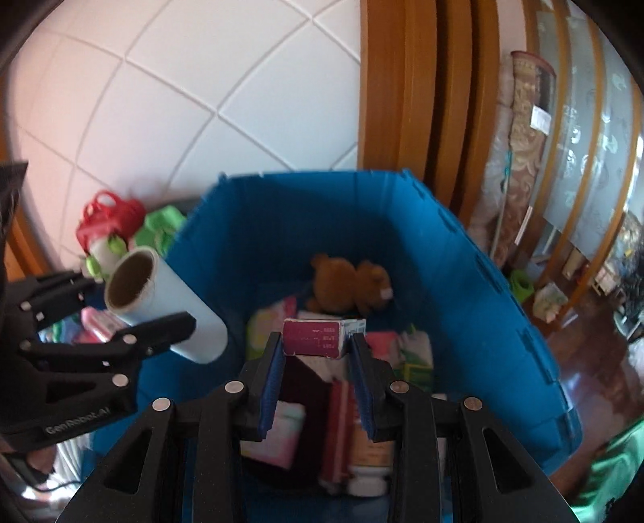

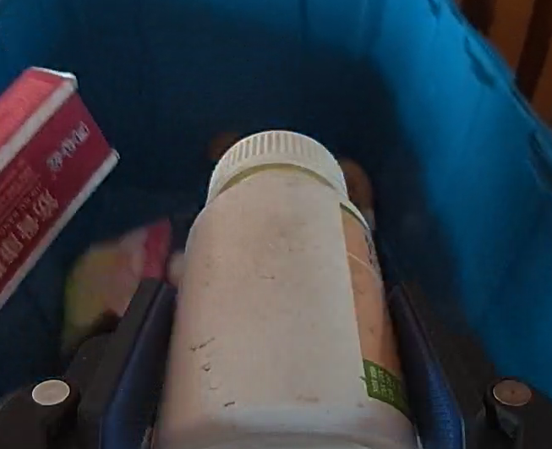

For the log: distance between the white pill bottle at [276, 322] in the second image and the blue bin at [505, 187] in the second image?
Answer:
approx. 238 mm
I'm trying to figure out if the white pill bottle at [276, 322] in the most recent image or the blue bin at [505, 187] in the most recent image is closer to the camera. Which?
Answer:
the white pill bottle
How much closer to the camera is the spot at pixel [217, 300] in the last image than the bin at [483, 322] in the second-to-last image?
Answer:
142 mm
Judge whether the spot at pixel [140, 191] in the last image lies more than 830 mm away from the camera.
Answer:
no
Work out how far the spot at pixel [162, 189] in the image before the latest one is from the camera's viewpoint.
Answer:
approx. 687 mm
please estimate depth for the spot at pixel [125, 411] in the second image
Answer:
approx. 83 mm
